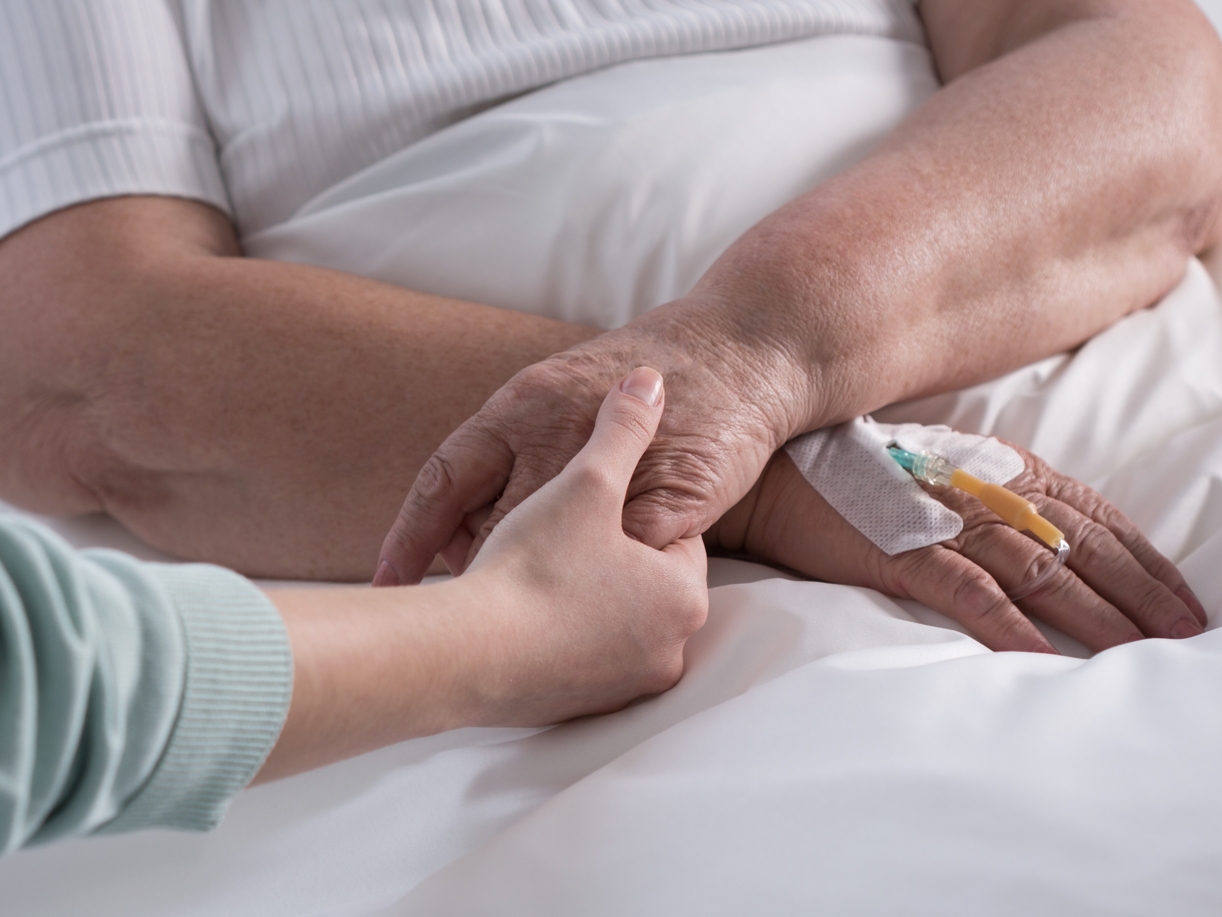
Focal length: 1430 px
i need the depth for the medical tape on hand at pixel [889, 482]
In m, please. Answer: Roughly 0.536 m.
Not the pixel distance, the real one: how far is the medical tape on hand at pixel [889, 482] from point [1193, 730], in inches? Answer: About 6.7 in.
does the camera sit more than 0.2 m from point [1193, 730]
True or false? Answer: True.
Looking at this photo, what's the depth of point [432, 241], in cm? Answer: 63.5 cm, roughly.
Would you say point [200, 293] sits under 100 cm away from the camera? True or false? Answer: True.
